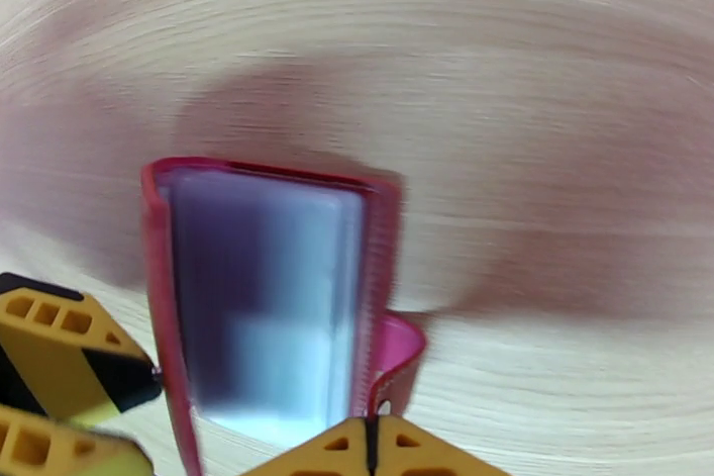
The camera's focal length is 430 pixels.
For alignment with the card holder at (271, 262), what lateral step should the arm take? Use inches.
1.2 in left to line up with the card holder.

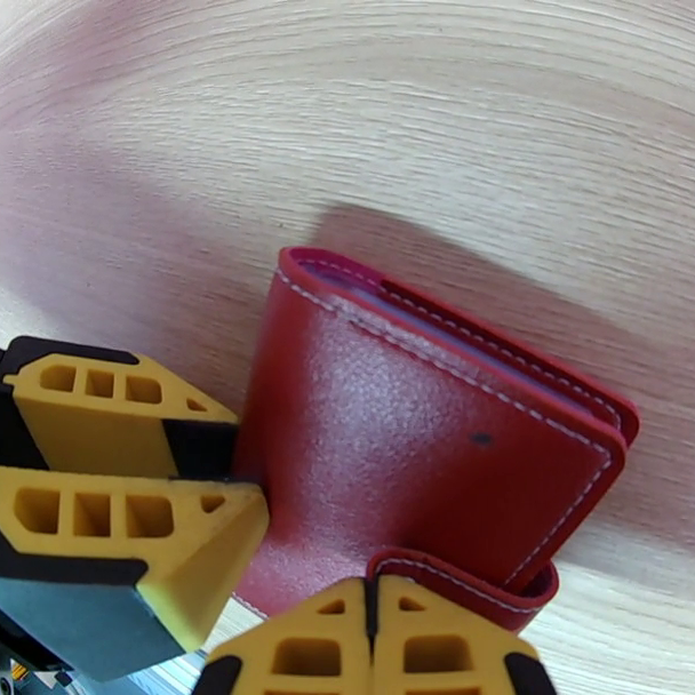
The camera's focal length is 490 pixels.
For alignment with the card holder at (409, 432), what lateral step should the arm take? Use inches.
0.2 in right to line up with the card holder at (409, 432).

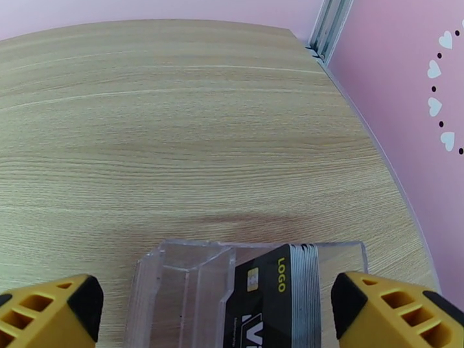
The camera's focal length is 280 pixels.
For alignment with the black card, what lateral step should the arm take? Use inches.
0.7 in right to line up with the black card.

